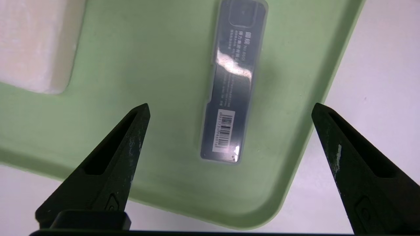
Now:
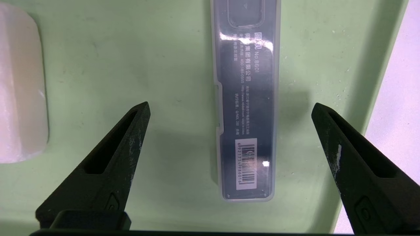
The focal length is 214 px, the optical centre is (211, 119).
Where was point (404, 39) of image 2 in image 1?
[351, 62]
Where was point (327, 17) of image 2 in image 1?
[299, 34]
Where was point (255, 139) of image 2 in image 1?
[233, 112]
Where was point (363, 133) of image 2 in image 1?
hidden
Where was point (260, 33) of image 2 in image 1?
[249, 33]
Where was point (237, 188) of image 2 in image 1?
[213, 150]
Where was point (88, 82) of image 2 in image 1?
[112, 45]
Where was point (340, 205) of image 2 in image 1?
[292, 182]
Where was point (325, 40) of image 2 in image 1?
[296, 50]
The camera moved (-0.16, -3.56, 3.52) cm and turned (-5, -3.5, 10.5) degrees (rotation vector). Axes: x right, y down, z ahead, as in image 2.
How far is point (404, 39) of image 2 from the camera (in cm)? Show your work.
In image 1: (351, 62)
Lens distortion: small
Without the rotation = (351, 62) rotated by (5, 3.5, -10.5) degrees = (360, 11)
Shift in x = 360 - 404 = -44 px
Pixels from centre = 360 - 211 = 149 px
Depth = (focal length · move right - pixels from centre · move ahead) / shift = (214 · (-0.16) - 149 · 3.52) / (-44) = (-34.24 - 524.48) / (-44) = -558.72 / (-44) = 12.7 cm
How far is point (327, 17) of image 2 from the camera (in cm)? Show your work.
In image 1: (299, 34)
Lens distortion: small
Without the rotation = (299, 34) rotated by (5, 3.5, -10.5) degrees = (299, -8)
Shift in x = 299 - 327 = -28 px
Pixels from centre = 299 - 211 = 88 px
Depth = (focal length · move right - pixels from centre · move ahead) / shift = (214 · (-0.16) - 88 · 3.52) / (-28) = (-34.24 - 309.76) / (-28) = -344 / (-28) = 12.3 cm
